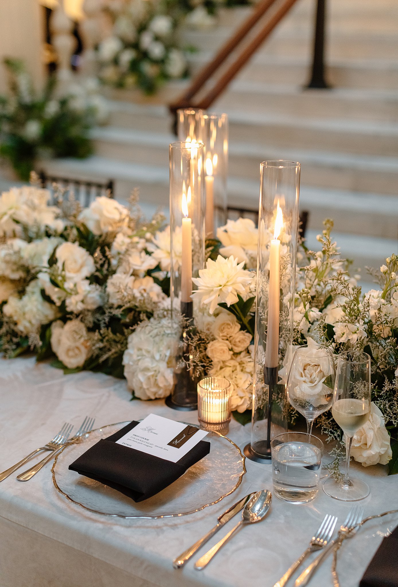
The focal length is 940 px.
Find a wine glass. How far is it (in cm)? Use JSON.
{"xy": [351, 417], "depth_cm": 153.1}
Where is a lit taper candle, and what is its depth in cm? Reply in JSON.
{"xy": [274, 294], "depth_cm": 163.8}
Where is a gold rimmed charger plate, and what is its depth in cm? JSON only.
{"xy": [165, 501], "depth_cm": 156.9}
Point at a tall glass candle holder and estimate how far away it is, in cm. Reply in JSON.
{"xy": [275, 301], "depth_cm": 164.1}
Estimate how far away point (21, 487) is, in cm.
161.4
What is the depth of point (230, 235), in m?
2.02
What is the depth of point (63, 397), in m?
1.94
